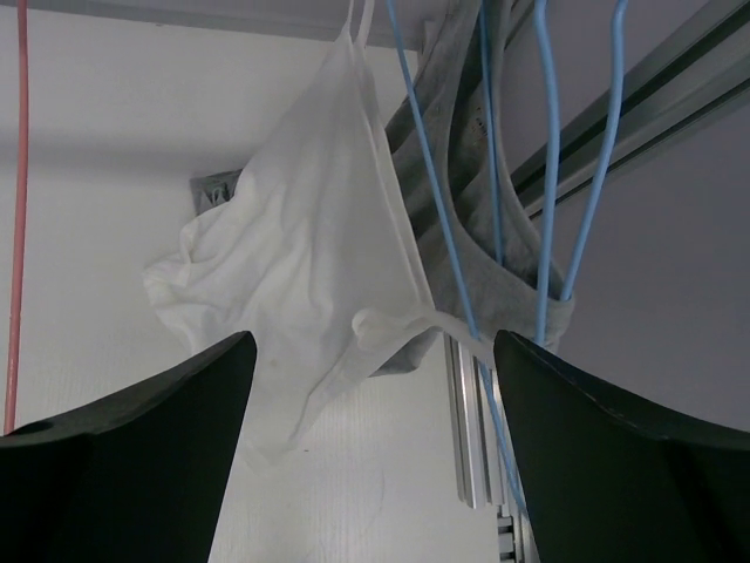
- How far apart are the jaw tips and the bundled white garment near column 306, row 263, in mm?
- The bundled white garment near column 306, row 263 is 338 mm away.
